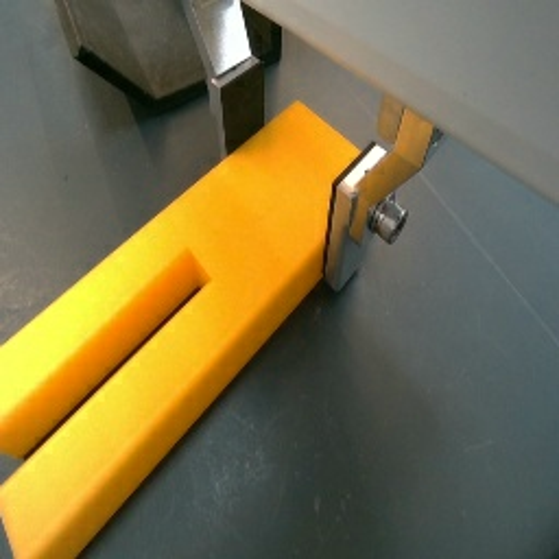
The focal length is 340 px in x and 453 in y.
From the camera's viewpoint, the farther of the spot at column 446, row 217 and the spot at column 223, row 402 is the spot at column 446, row 217.
Of the spot at column 145, row 49 and the spot at column 509, row 505, the one with the larger depth is the spot at column 145, row 49.
Straight-line distance, the spot at column 479, row 407 to the spot at column 33, row 367: one hundred fifty millimetres.
The distance from the camera to the spot at column 33, row 367 is one hundred five millimetres.
Taking depth into account, the spot at column 446, row 217 and the spot at column 269, row 171 are eighty-five millimetres apart.
